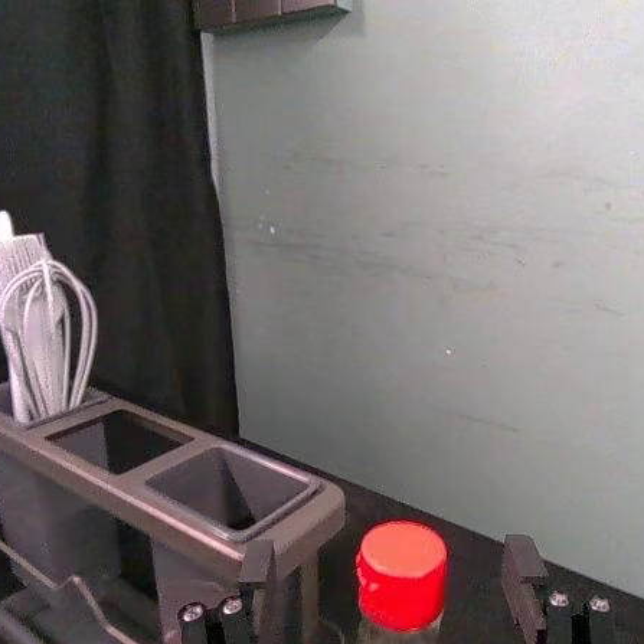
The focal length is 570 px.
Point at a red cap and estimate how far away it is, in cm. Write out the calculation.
Pixel: (401, 561)
Edge pixels: (401, 522), (401, 630)
Size in the image = 630 − 522 = 108 px
Physical size ≈ 3.5 cm
Distance from the camera = focal length × physical size / size in the image = 570 × 3.5 / 108 = 18.5 cm
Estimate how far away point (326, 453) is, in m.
0.975
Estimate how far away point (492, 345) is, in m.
0.743
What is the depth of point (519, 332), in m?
0.716
